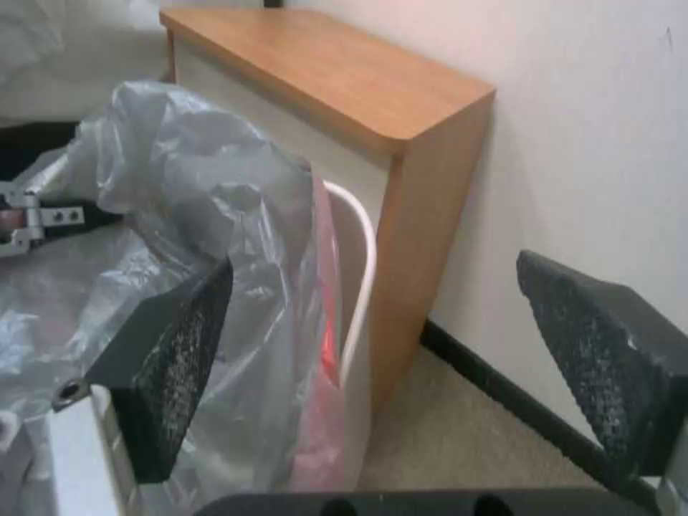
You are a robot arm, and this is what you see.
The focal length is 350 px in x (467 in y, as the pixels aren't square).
The spot at (355,100) or the spot at (451,97): which one is nearer the camera? Answer: spot at (355,100)
The spot at (42,36) or the spot at (489,181): which one is nearer the camera? Answer: spot at (42,36)
So how far away from us is the spot at (443,447) in this picture? Give it in centimetres. Just the number. Answer: 64.2
What's the as-the-crow-flies distance from the spot at (489,181) to the spot at (449,459)? Give it in centimetres. Just the number. Answer: 38.5
Give me the range from the camera to the spot at (517,479). Give it in centimetres. Just the number. Answer: 62.4
How far into the scene is the spot at (449,459), counting from the camera? Give it in centimetres. Just the number. Answer: 62.8
